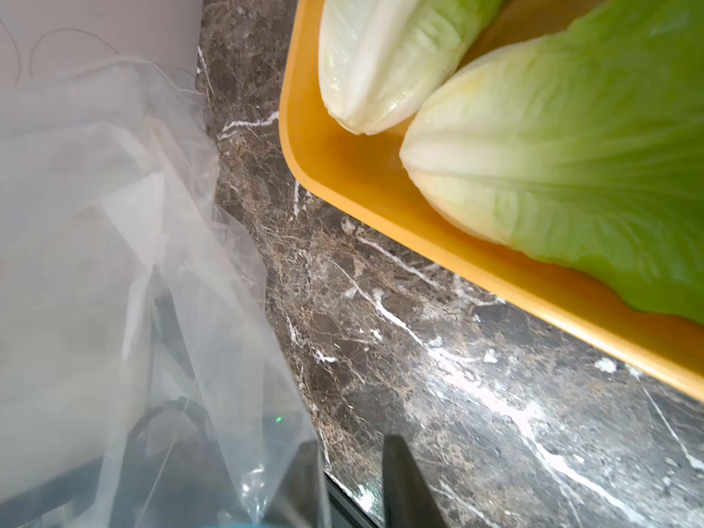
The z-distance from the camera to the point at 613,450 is 7.3 inches.
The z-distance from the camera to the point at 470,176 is 6.0 inches.
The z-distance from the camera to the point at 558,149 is 4.6 inches.
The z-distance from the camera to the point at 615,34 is 4.0 inches.
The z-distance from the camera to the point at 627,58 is 3.9 inches.
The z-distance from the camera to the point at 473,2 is 6.5 inches.
